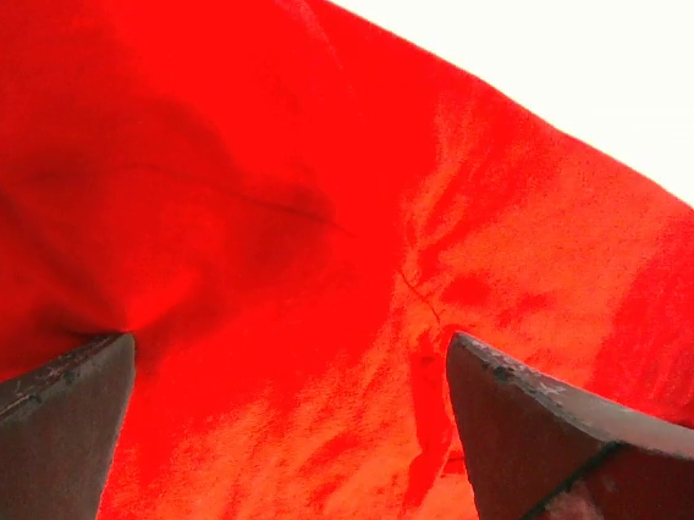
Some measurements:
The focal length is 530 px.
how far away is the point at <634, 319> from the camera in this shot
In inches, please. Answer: 12 in
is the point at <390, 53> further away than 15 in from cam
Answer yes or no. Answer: no
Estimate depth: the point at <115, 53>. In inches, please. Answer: 5 in
